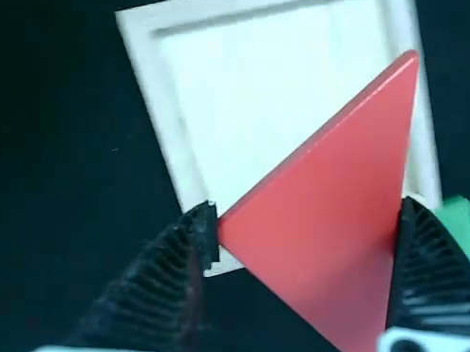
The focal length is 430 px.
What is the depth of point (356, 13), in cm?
19.6
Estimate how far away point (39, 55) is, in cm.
17.3
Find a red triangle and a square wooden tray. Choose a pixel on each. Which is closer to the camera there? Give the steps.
Red triangle: pixel (330, 259), depth ≈ 13.0 cm
Square wooden tray: pixel (161, 97), depth ≈ 18.5 cm
Compare the depths: 13.0 < 18.5
Answer: red triangle
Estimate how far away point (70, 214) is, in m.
0.189
